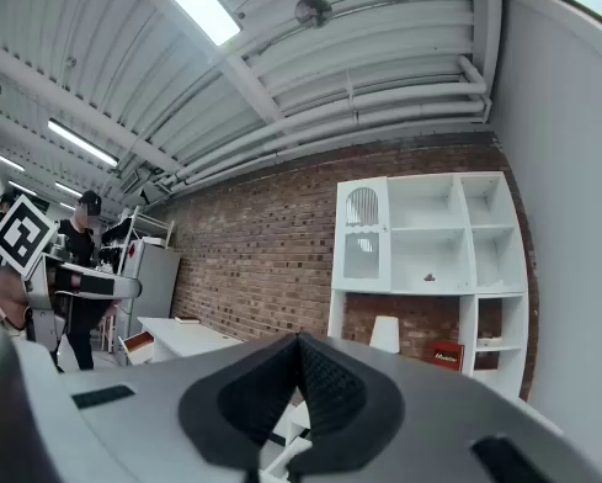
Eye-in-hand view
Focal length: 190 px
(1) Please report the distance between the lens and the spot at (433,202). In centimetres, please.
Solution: 106.9 cm
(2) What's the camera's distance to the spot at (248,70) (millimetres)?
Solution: 1245 mm
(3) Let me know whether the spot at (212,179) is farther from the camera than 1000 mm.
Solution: Yes
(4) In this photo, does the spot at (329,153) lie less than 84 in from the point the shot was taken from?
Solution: Yes
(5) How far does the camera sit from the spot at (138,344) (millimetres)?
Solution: 1156 mm
